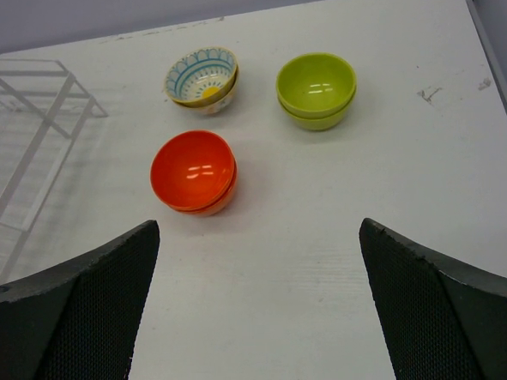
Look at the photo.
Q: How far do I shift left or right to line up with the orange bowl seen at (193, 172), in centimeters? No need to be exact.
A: left by 10 centimeters
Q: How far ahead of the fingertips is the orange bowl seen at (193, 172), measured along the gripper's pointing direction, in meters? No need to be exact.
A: around 0.23 meters
